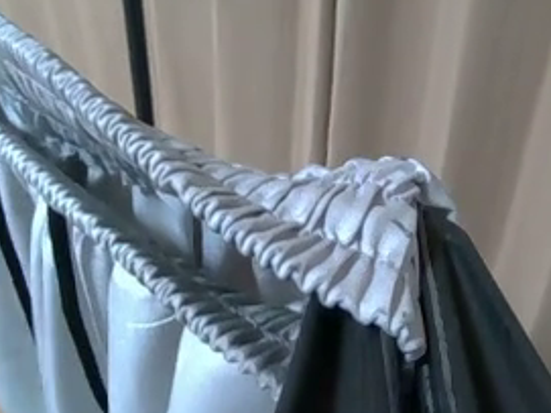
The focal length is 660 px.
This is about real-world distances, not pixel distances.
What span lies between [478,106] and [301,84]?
290 mm

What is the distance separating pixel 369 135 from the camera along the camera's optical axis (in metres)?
0.93

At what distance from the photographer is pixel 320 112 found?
96.0cm

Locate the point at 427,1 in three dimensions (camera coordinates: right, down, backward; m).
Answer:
(0.186, -0.248, -0.809)

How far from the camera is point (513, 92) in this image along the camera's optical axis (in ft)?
2.52

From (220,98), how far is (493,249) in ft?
1.49

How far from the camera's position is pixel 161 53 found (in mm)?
1130

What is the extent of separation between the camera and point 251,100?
1.01m

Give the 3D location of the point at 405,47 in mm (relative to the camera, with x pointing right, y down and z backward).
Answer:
(167, -203, -854)

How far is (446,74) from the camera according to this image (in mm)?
796

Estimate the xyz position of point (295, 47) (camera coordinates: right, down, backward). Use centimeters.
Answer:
(3.0, -22.2, -95.4)

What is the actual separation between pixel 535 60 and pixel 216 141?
503 millimetres

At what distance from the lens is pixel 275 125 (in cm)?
103.4

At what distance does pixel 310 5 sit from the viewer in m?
0.89

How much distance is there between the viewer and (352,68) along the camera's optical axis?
86.4 cm
